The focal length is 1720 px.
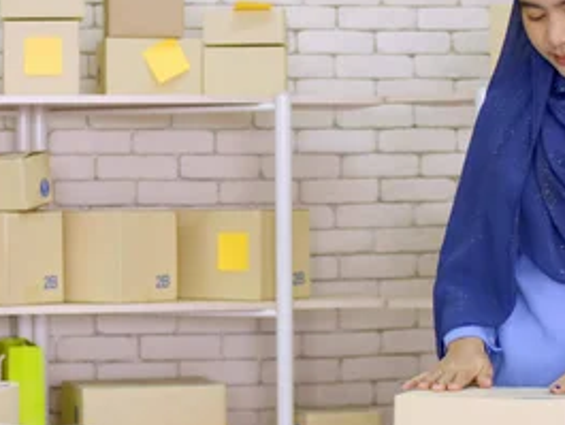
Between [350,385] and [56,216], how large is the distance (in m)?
1.10

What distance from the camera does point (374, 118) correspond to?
5012 mm

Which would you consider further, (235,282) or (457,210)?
(235,282)

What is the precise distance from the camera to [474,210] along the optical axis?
2.62m

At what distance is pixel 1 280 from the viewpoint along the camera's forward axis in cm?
440

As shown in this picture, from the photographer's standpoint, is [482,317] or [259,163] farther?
[259,163]

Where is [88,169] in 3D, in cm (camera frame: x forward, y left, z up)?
(490, 55, 12)

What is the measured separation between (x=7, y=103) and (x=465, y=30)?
1405 millimetres

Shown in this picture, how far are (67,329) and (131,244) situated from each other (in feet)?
1.70

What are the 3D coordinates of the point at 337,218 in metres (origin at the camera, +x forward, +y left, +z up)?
(5.01, -0.16, -0.02)

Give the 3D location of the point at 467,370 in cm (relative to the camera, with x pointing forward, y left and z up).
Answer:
(245, -26, -23)

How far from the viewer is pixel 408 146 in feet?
16.5

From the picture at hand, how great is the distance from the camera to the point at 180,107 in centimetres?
465

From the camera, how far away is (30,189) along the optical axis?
14.4 ft

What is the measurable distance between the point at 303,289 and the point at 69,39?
0.91 m

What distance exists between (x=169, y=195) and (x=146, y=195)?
0.07 meters

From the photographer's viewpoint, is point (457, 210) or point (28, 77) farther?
point (28, 77)

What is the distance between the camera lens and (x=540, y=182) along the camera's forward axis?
258 centimetres

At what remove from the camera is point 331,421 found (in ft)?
15.3

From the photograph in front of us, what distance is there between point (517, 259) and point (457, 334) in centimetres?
14

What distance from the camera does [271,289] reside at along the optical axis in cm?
459
